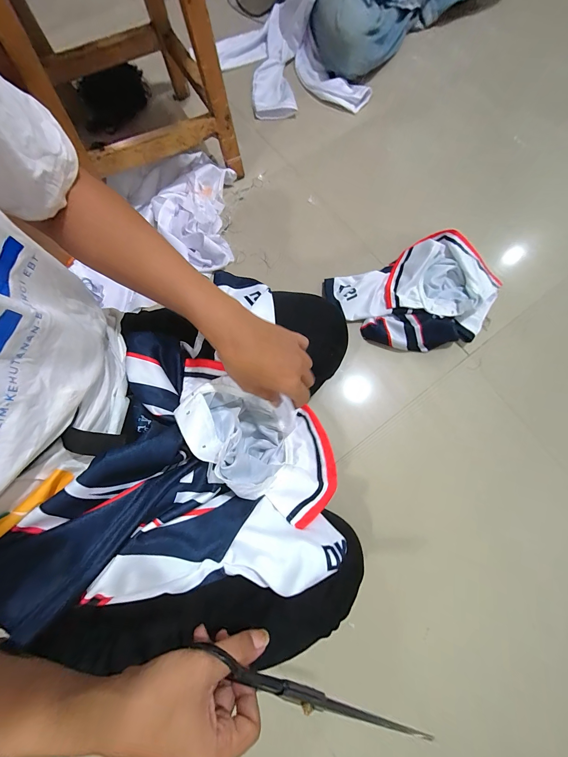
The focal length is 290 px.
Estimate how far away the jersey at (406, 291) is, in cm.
59.1
